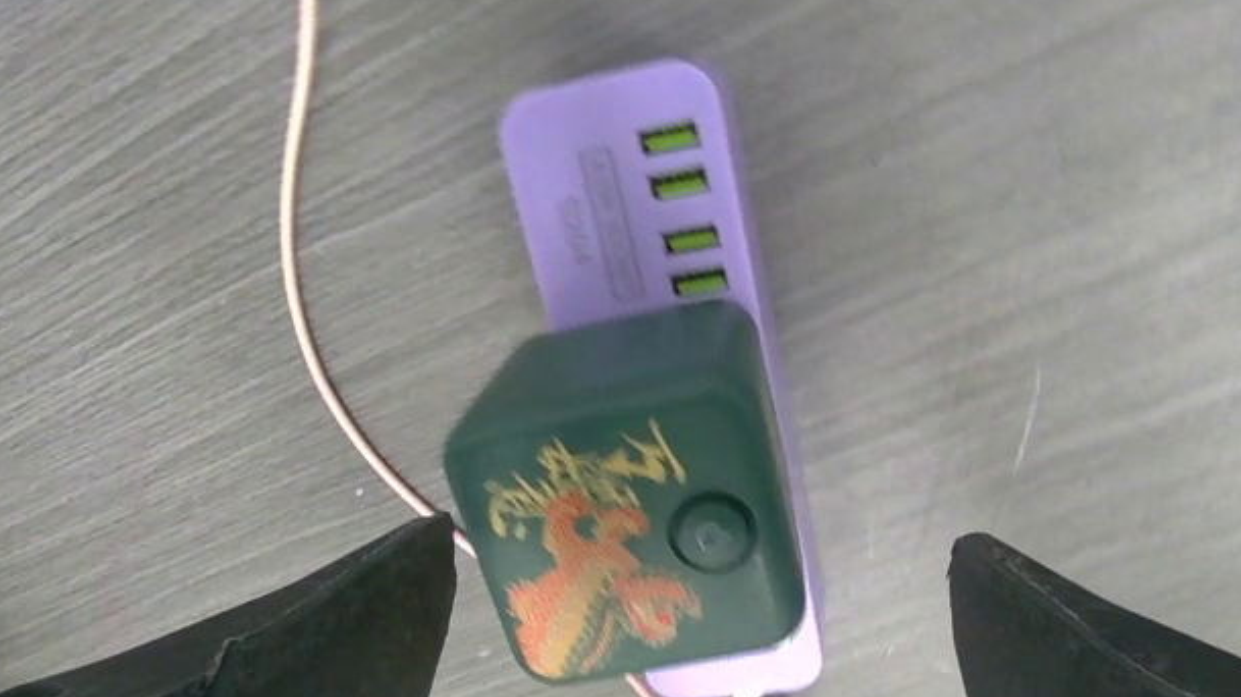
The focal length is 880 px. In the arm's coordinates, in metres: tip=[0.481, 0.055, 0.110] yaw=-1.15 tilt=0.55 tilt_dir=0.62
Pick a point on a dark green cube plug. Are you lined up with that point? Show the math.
Dark green cube plug: pixel (612, 463)
Spot straight below the gripper: (699, 540)
Error right in the image: about -0.014 m
Error up in the image: about 0.014 m
Image right, in the arm's axes = (cos(yaw), sin(yaw)) = (cos(-1.15), sin(-1.15)) = (0.408, -0.913)
Image up, in the arm's axes = (-sin(yaw), cos(yaw)) = (0.913, 0.408)
Move = error right * image right + error up * image up = -0.014 * (0.408, -0.913) + 0.014 * (0.913, 0.408) = (0.007, 0.018) m
New position = tip + move = (0.481, 0.055) + (0.007, 0.018) = (0.488, 0.073) m
Distance to move = sqrt(0.007^2 + 0.018^2) = 0.019 m
Lined up (within 0.02 m)? 0.019 < 0.02, so yes
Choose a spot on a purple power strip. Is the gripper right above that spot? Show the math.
Purple power strip: pixel (581, 170)
Spot straight below the gripper: (699, 540)
Error right in the image: about -0.033 m
Error up in the image: about 0.059 m
Image right, in the arm's axes = (cos(yaw), sin(yaw)) = (cos(-1.15), sin(-1.15)) = (0.408, -0.913)
Image up, in the arm's axes = (-sin(yaw), cos(yaw)) = (0.913, 0.408)
Move = error right * image right + error up * image up = -0.033 * (0.408, -0.913) + 0.059 * (0.913, 0.408) = (0.040, 0.054) m
New position = tip + move = (0.481, 0.055) + (0.040, 0.054) = (0.521, 0.109) m
Distance to move = sqrt(0.040^2 + 0.054^2) = 0.067 m
Lined up (within 0.02 m)? 0.067 >= 0.02, so no
